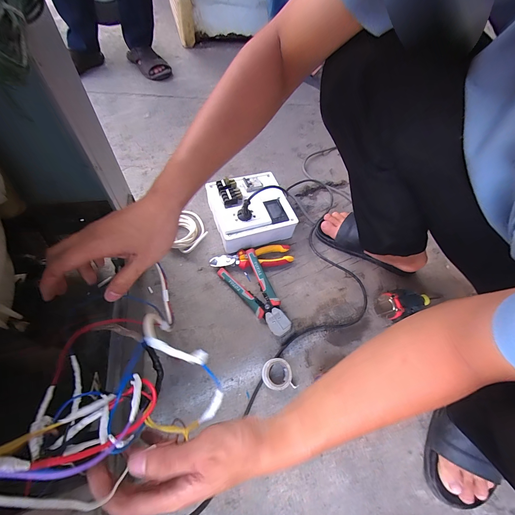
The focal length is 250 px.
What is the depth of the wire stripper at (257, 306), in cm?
55.3
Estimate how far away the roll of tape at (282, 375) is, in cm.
48.1
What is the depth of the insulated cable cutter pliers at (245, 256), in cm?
60.6
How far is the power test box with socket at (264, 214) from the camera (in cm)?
63.6
